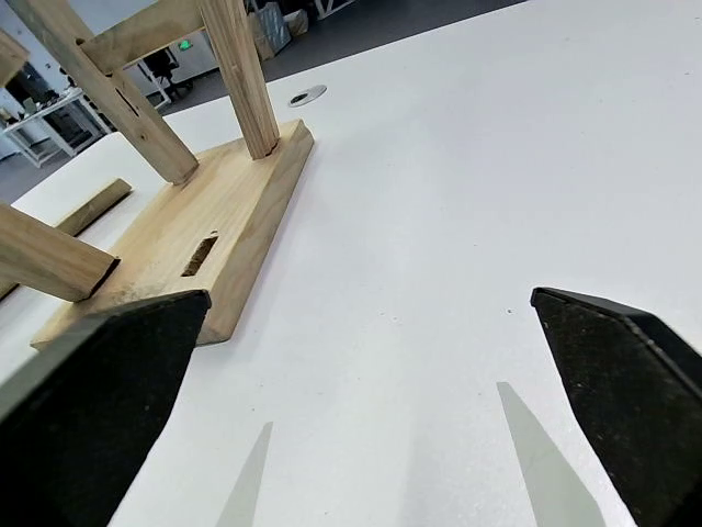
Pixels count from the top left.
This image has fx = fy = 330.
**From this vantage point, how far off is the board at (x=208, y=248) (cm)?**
About 23.5 centimetres.

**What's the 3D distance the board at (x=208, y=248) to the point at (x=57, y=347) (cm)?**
About 18.6 centimetres.

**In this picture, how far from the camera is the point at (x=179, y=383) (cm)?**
About 8.2 centimetres.

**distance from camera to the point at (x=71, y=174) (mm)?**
About 685 millimetres.

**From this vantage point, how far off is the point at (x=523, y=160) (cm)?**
About 20.6 centimetres.

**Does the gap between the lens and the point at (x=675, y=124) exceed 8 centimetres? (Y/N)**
Y.

